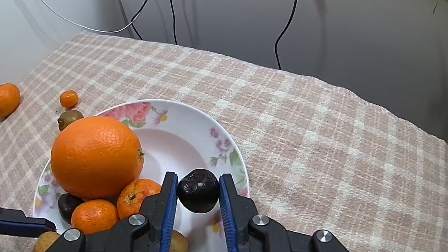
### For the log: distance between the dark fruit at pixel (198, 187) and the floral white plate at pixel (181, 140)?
I get 7.1 centimeters.

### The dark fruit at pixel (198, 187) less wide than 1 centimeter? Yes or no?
No.

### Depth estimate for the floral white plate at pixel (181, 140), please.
That's 17.7 centimeters.

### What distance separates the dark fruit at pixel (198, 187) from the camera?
That's 11.1 centimeters.

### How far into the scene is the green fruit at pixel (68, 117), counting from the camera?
Approximately 21.1 centimeters.

